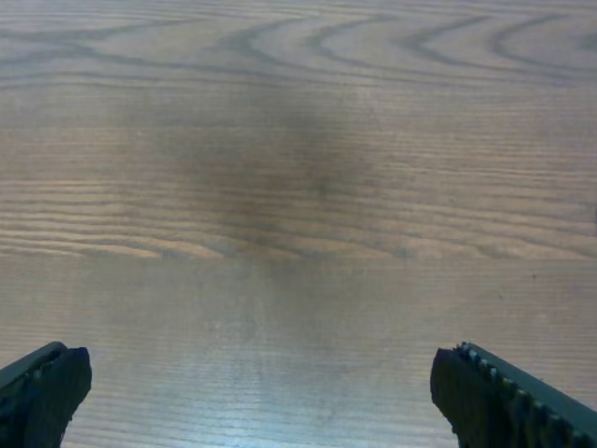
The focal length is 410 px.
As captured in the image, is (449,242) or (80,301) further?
(449,242)

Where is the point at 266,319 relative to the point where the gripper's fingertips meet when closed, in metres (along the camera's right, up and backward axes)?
(-0.020, -0.053, -0.272)

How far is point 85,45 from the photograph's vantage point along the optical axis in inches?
17.79

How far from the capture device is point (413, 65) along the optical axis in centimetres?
45.9

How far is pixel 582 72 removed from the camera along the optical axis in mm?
465

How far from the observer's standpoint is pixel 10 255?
1.219 ft

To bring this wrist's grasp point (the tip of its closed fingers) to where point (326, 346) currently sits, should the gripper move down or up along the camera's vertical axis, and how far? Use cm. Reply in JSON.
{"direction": "down", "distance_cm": 7.5}

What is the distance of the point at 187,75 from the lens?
0.444 m

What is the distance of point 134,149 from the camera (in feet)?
1.354

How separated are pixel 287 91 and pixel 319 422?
1.080 ft

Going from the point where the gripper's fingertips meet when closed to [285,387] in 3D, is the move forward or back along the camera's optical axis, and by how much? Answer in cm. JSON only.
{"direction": "forward", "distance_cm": 25.5}

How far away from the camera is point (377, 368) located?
14.13 inches

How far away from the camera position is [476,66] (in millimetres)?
462

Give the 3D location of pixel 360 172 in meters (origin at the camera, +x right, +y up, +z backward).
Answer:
(0.061, 0.052, -0.416)

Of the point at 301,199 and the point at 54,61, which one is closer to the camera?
the point at 301,199

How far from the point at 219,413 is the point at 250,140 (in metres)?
0.264

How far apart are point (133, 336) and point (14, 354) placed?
4.36 inches

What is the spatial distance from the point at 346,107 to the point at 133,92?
0.770 feet

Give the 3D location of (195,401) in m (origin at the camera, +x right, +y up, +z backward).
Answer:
(-0.089, -0.154, -0.342)

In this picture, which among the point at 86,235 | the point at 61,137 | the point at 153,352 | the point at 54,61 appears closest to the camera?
the point at 153,352

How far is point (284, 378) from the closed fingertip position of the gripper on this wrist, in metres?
0.276

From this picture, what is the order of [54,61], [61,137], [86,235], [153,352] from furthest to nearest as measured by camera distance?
[54,61] > [61,137] > [86,235] > [153,352]

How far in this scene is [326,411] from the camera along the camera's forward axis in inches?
13.63

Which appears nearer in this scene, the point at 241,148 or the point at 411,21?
the point at 241,148

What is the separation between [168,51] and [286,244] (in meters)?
0.266

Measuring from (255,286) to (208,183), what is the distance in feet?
0.380

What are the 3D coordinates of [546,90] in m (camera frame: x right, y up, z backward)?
(0.265, 0.144, -0.456)
